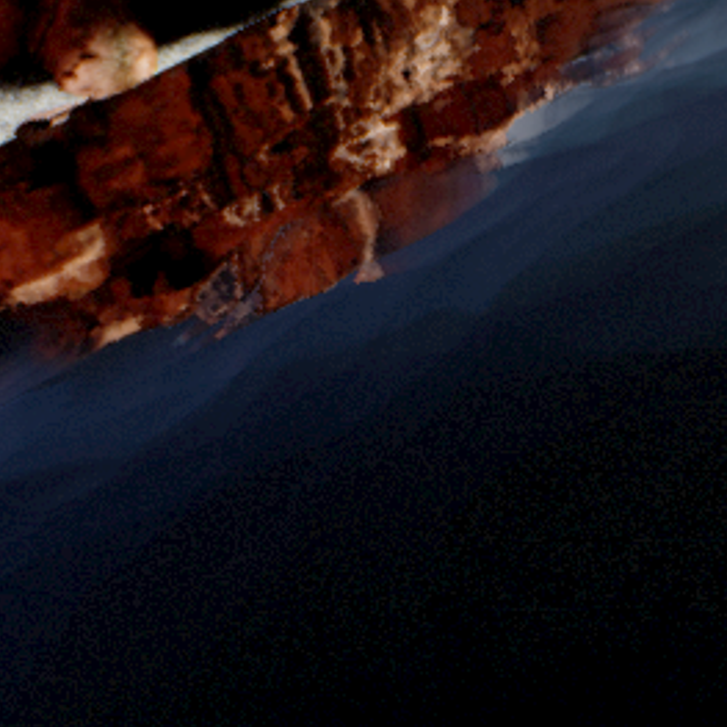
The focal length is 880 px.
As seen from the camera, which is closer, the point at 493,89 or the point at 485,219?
the point at 485,219

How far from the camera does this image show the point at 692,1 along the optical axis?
2111cm

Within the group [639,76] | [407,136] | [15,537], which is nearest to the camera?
[15,537]

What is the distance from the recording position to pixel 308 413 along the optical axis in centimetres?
1246

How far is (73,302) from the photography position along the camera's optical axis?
778 inches

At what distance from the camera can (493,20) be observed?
26.6 m

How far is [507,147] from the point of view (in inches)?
703

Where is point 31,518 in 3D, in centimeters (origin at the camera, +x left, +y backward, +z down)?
(443, -1299, 220)

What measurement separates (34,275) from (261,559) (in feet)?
46.7

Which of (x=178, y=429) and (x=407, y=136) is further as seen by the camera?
(x=407, y=136)

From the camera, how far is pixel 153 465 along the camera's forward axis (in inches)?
508

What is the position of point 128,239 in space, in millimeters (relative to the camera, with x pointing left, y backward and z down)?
(5146, -22066, -2706)

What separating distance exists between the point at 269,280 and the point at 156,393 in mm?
3292

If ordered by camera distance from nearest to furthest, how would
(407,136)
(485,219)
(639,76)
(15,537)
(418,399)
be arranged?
(418,399)
(15,537)
(485,219)
(639,76)
(407,136)

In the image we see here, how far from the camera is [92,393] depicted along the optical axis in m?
15.7

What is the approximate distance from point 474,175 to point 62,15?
97.3ft

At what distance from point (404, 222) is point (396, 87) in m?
8.95

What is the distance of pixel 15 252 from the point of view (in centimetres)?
2459

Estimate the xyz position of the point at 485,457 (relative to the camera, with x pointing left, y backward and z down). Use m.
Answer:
(-1.44, -10.07, 1.10)

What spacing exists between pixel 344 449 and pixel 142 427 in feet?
13.1

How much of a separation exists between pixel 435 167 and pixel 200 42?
2465 cm

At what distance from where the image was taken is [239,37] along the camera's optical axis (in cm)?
3886

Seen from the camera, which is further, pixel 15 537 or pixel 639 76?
pixel 639 76
